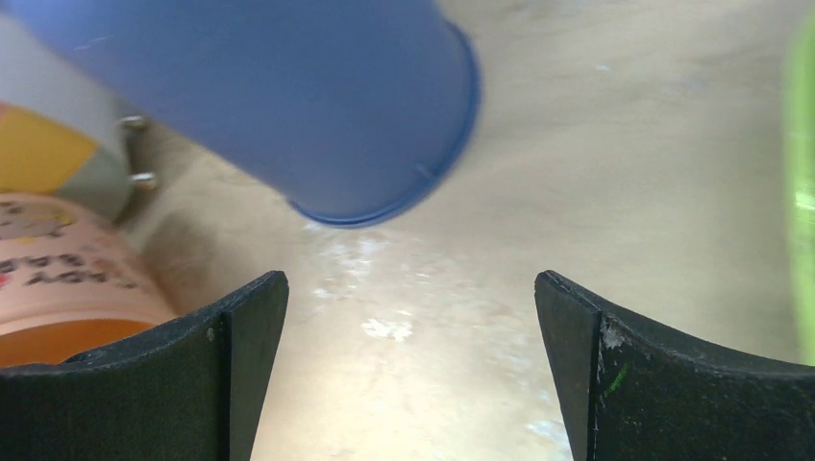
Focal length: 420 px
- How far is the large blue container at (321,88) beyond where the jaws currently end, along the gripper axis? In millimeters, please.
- 152 mm
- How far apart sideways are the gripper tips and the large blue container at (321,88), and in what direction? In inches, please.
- left: 2.2 in
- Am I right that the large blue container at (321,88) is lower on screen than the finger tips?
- no
